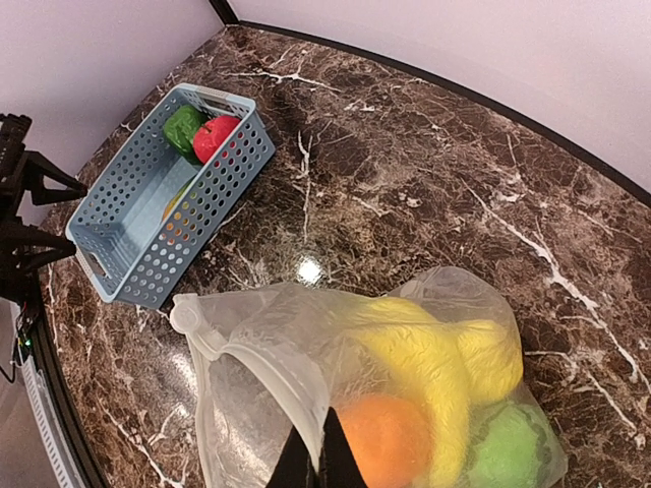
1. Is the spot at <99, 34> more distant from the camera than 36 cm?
Yes.
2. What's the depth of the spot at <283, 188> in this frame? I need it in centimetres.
42.8
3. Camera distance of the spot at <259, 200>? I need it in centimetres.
43.3
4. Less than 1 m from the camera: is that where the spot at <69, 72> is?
Yes.
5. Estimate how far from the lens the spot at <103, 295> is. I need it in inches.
13.7
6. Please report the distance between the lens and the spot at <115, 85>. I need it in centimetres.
65.2
